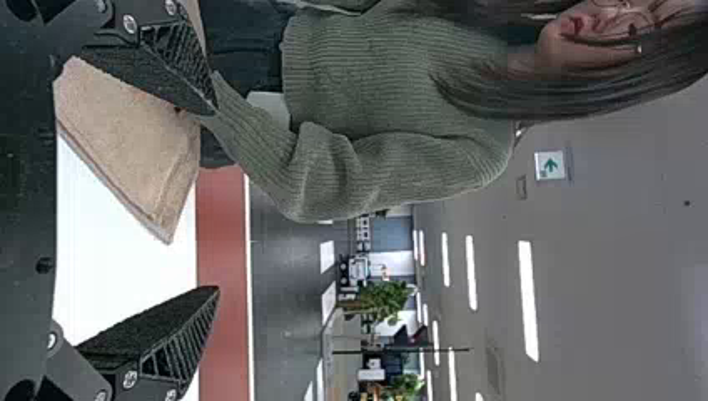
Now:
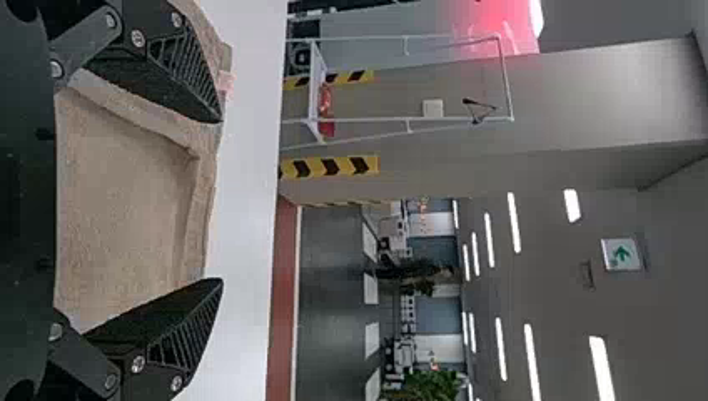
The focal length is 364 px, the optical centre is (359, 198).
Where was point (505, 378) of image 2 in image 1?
[447, 284]
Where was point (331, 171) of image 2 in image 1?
hidden
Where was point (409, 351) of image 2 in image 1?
[363, 266]
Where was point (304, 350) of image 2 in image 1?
[259, 264]
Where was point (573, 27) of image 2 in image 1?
out of view
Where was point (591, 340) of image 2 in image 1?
[520, 243]
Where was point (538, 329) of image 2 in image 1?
[477, 239]
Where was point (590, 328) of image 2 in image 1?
[520, 232]
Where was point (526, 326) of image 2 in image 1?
[468, 237]
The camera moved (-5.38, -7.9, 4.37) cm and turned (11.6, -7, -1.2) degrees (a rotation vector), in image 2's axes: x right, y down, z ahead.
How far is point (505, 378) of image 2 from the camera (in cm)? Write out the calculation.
Match in image 1: (447, 284)
Lens distortion: small
With the camera's turn undone = (447, 284) rotated by (-11.6, 7, 1.2) degrees = (502, 375)
Shift in x = 502 - 505 = -3 px, too small to triangulate
Depth ~ 759.4 cm
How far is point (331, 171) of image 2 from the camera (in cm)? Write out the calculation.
Match in image 1: hidden, so can't triangulate
Depth ~ 231.3 cm
